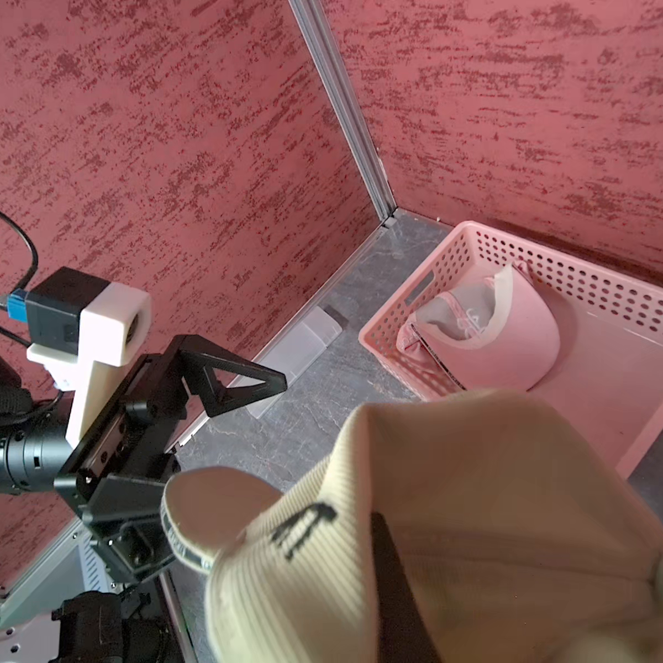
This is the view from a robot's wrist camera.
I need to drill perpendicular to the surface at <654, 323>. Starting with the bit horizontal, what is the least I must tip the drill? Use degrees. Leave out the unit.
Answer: 4
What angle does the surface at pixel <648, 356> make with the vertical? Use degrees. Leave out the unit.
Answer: 85
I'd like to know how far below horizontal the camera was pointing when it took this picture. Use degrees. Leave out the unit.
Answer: 46
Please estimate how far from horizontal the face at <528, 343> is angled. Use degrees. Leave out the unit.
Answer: 23
